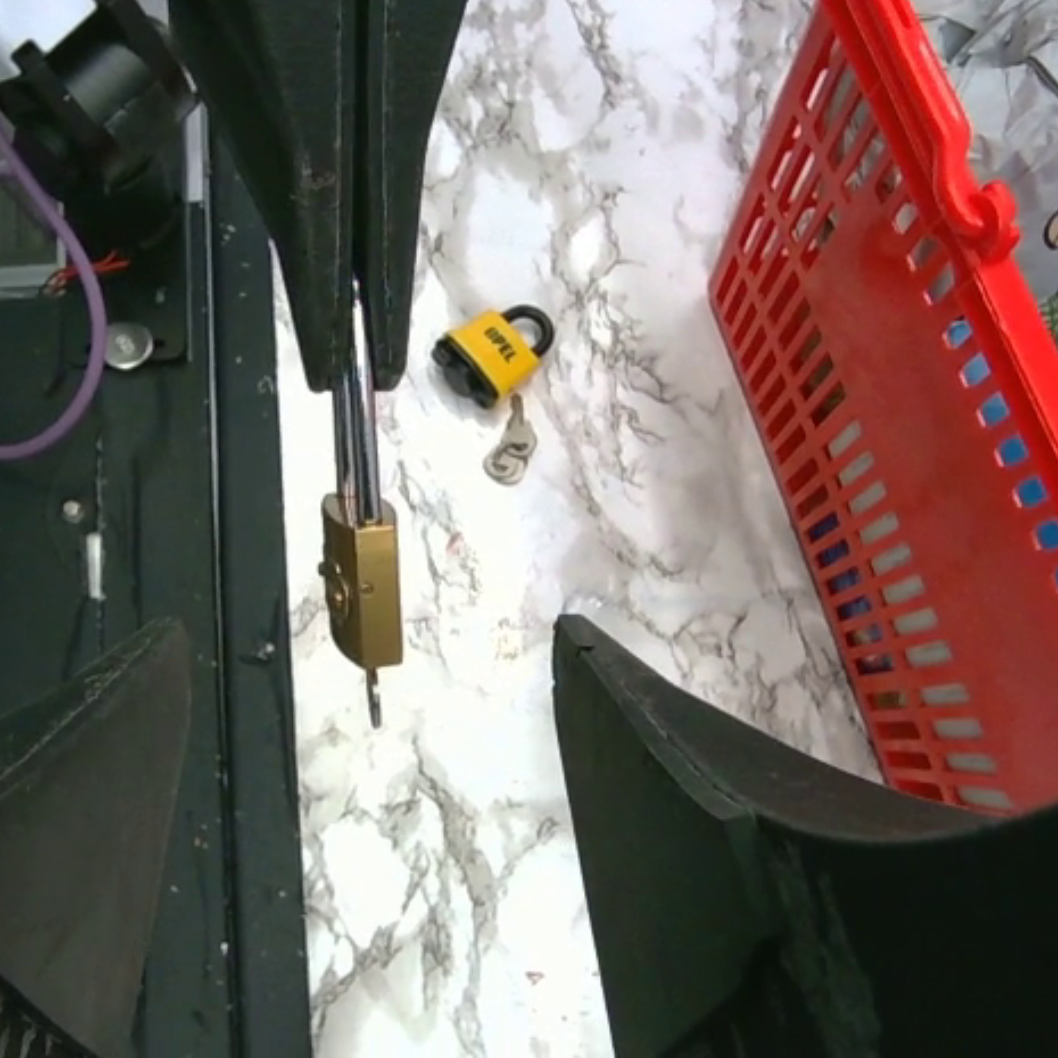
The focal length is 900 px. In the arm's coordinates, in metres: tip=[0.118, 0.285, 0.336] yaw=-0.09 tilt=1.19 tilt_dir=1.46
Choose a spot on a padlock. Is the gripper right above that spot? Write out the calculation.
Padlock: pixel (483, 358)
Where the gripper would land: (369, 644)
Offset right in the picture ≈ 0.064 m
Offset up in the picture ≈ 0.208 m
Picture right, in the arm's axes = (cos(yaw), sin(yaw)) = (cos(-0.09), sin(-0.09)) = (0.996, -0.090)
Picture up, in the arm's axes = (-sin(yaw), cos(yaw)) = (0.090, 0.996)
Move = offset right × picture right + offset up × picture up = 0.064 × (0.996, -0.090) + 0.208 × (0.090, 0.996) = (0.082, 0.201) m
New position = tip + move = (0.118, 0.285) + (0.082, 0.201) = (0.200, 0.486) m
Length of the move = √(0.082² + 0.201²) = 0.217 m
Lined up (within 0.02 m)? 0.217 ≥ 0.02, so no
